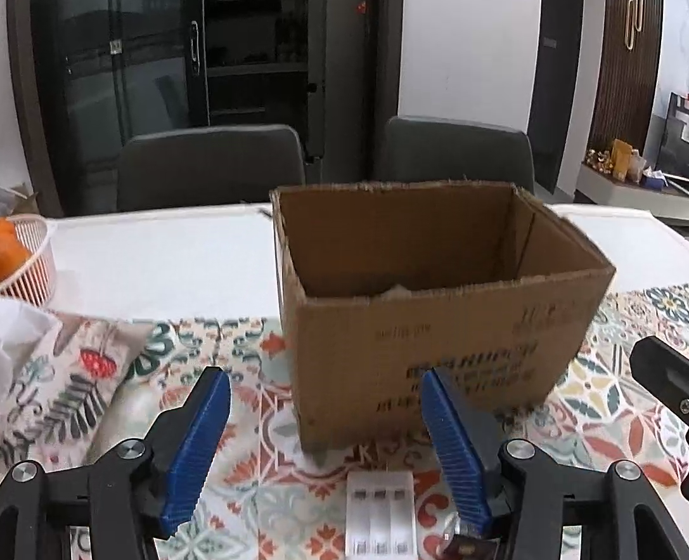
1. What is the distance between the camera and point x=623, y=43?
1.84 m
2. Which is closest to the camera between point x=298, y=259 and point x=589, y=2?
Point x=298, y=259
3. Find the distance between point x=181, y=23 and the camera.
1.13 m
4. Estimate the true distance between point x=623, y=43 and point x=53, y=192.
3.57 m
